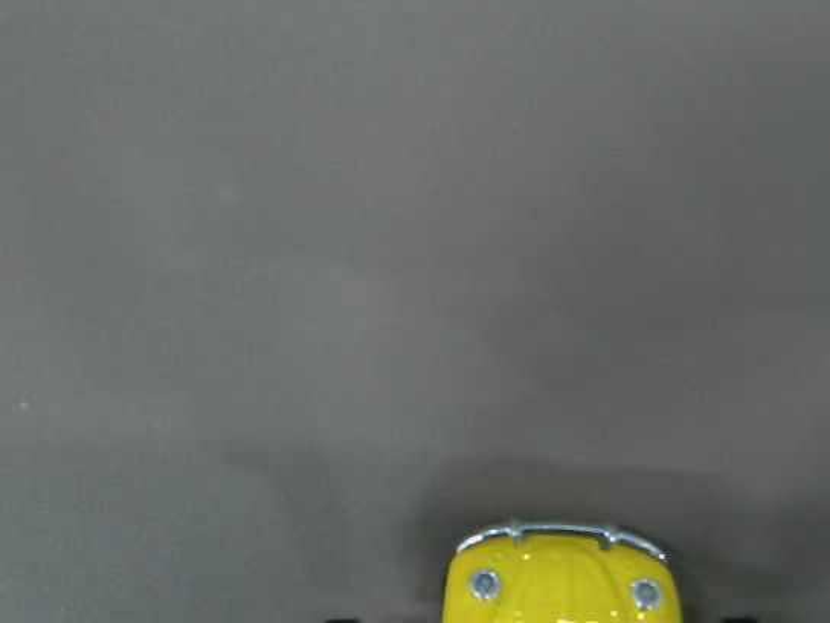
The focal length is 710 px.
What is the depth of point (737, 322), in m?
0.151
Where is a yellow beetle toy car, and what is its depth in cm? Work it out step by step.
Location: (546, 570)
Endpoints: (449, 572), (670, 572)
Span in the image = 670 - 449 = 221 px
Real span ≈ 4.4 cm
Distance from the camera = focal length × real span / span in the image = 710 × 4.4 / 221 = 14.1 cm
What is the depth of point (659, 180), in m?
0.146
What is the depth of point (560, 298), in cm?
14.9
